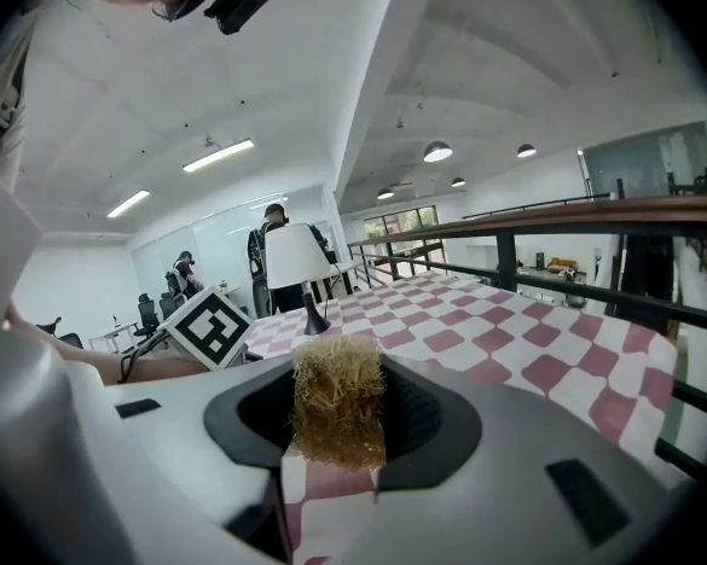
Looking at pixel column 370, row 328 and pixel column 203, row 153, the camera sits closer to pixel column 370, row 328.
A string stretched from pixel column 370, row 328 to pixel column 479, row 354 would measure 0.30 metres.
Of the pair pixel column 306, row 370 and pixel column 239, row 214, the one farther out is pixel column 239, row 214.
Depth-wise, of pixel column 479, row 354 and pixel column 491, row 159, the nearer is pixel column 479, row 354.
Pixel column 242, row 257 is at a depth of 3.26 metres.
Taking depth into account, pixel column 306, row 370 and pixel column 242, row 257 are 3.90 metres apart.
